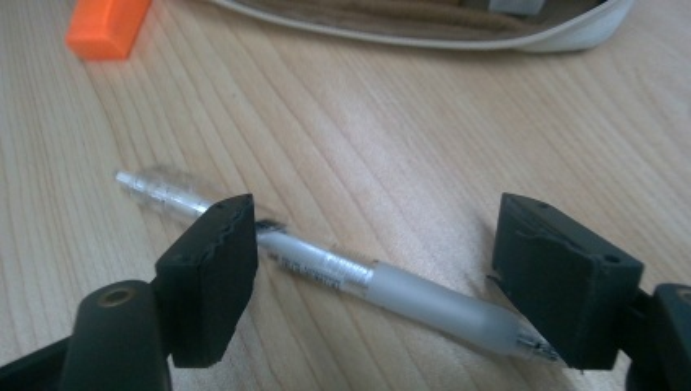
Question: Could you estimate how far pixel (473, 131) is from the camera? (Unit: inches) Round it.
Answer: The depth is 5 inches.

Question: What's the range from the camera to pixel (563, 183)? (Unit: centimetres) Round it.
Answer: About 11 centimetres from the camera.

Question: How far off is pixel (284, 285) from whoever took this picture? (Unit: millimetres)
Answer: Estimated at 108 millimetres.

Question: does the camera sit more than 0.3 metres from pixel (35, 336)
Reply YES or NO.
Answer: NO.

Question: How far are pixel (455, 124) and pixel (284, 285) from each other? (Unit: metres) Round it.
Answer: Close to 0.08 metres.

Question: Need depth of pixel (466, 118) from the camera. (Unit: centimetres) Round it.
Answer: Looks like 13 centimetres.

